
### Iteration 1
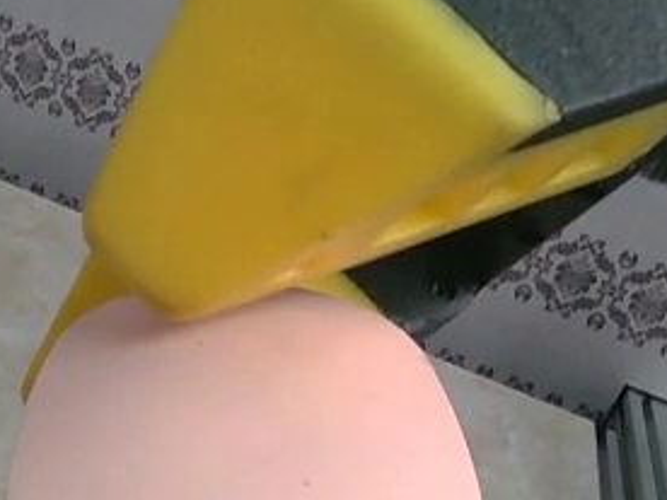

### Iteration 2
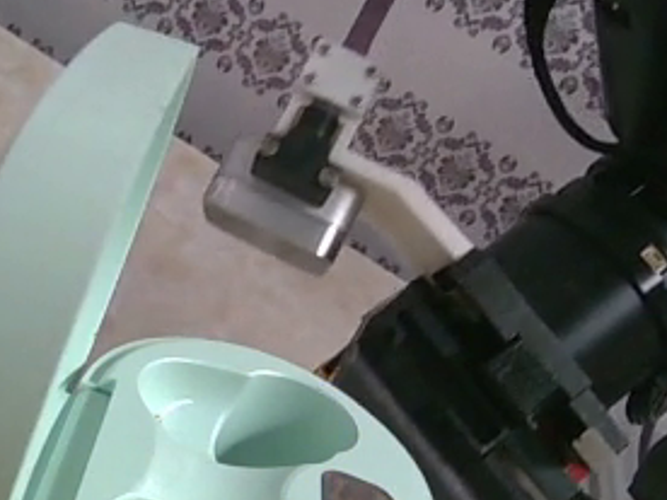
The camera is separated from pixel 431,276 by 25.4 cm.
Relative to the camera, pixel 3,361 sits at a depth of 6.7 cm.
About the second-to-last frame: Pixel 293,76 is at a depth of 8.1 cm.
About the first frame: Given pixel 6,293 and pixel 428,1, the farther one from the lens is pixel 6,293.
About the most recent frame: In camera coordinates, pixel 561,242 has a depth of 26.4 cm.
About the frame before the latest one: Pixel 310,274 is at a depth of 8.9 cm.
